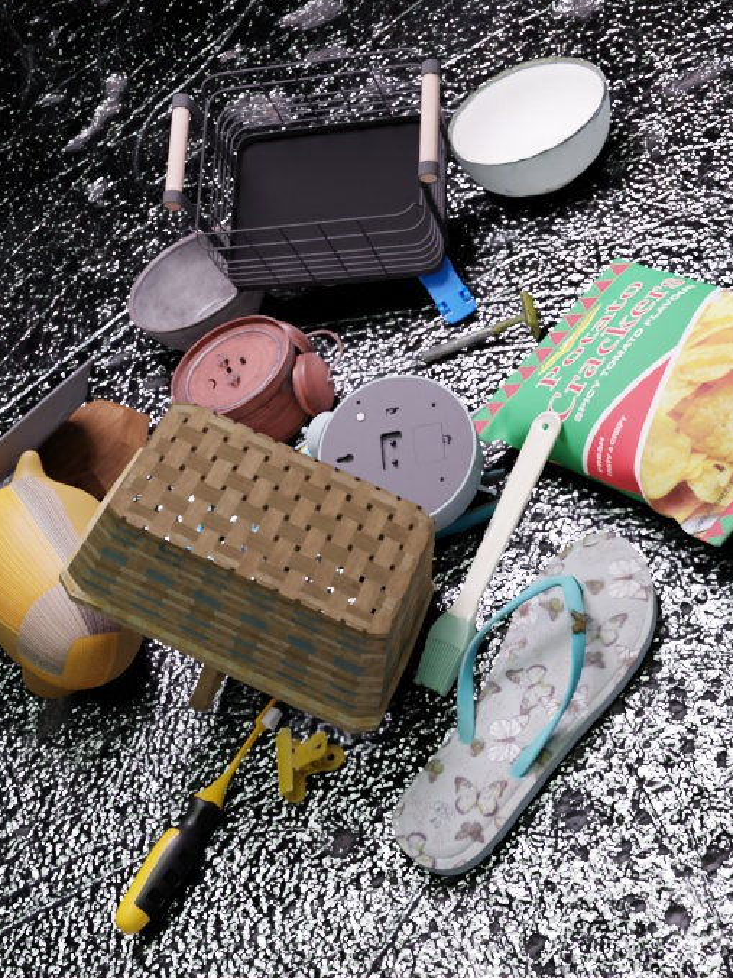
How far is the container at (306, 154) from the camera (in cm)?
117.5
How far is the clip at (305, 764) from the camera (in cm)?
93.7
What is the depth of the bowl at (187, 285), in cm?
131.2
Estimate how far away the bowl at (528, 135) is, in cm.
124.6
